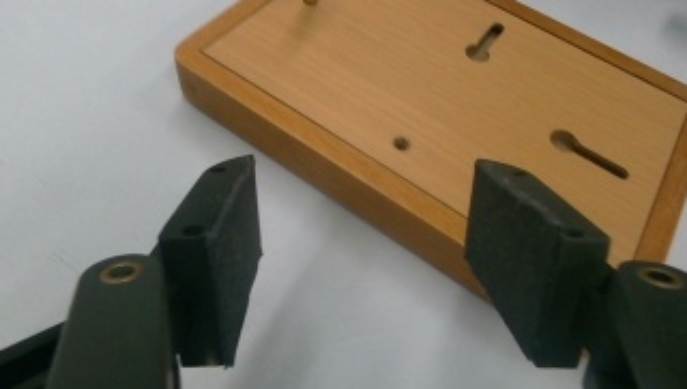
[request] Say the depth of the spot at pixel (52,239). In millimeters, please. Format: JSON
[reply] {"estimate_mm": 143}
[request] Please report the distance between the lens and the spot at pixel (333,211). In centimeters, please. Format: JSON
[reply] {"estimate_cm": 16.1}
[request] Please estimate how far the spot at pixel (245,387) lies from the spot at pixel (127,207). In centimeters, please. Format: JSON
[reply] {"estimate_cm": 7.1}
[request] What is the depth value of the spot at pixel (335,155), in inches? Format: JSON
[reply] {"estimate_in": 5.8}
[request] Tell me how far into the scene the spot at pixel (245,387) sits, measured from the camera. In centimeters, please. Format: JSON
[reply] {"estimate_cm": 12.7}
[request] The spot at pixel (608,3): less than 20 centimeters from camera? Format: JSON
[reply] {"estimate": false}
